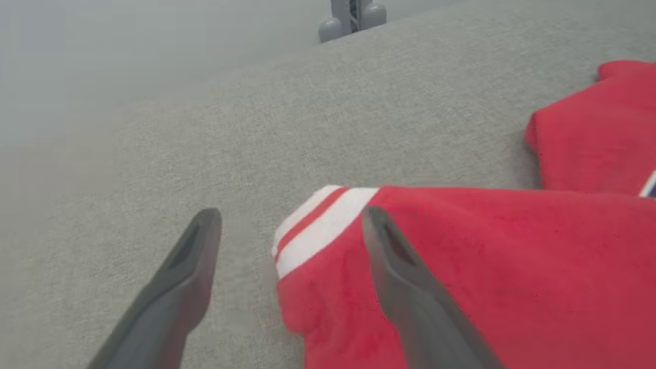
camera to the surface at 628,290 distance pls
Answer in cm. Answer in JSON.

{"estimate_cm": 10.9}

how far away is the surface at 639,275 from the camera in this shot
Answer in cm. Answer in JSON.

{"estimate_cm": 11.0}

Guess how far the surface at 19,213 is from the lens. Answer in cm. Answer in JSON.

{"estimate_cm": 23.9}

Check: the surface at 273,231 nearer than 11 centimeters to camera? Answer in JSON.

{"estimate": false}

